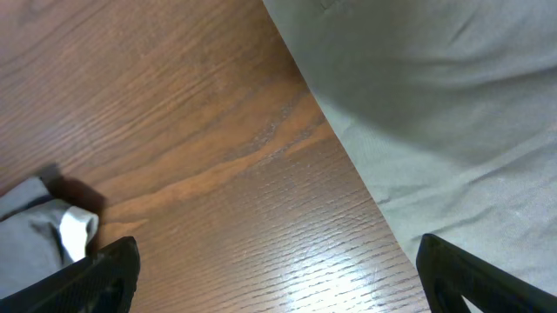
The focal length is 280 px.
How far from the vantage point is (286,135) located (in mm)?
208

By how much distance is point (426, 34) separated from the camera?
164 mm

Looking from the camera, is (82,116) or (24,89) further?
(24,89)

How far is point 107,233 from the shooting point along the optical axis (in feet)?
0.870

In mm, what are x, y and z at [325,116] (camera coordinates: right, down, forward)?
(34, -27, 198)

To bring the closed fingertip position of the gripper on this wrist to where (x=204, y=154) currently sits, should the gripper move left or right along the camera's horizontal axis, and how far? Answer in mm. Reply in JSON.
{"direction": "left", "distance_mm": 58}

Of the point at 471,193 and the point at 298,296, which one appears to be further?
the point at 298,296

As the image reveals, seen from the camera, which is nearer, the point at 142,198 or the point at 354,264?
the point at 354,264

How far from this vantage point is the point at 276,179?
21.2cm

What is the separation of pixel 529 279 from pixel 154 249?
0.878 feet

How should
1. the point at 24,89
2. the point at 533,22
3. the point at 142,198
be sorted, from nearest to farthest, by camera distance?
the point at 533,22, the point at 142,198, the point at 24,89

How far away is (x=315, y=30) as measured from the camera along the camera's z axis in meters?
0.193

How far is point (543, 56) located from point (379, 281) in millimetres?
160

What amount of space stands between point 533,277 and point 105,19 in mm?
369

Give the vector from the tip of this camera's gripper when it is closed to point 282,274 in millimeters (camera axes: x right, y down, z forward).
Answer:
(5, 56, 119)

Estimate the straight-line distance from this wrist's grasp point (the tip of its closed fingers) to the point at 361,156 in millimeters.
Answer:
112

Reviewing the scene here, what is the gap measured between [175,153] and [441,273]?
20.9cm

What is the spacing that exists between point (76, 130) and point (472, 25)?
0.327 metres

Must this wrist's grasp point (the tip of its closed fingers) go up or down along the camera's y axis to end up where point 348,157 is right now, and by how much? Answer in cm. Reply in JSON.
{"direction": "up", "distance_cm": 3.3}

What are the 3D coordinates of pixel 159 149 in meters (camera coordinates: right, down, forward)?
(-0.100, -0.005, 0.242)

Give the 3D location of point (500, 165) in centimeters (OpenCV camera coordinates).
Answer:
(12.6, 0.6, 15.6)

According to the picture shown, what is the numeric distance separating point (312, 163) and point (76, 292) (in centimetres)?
15.6

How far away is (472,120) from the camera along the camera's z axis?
15.8 centimetres

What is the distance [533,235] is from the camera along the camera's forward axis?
0.156 m

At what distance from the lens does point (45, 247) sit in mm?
273

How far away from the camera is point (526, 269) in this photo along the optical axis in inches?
6.28

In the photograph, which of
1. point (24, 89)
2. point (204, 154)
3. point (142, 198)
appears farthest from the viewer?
point (24, 89)
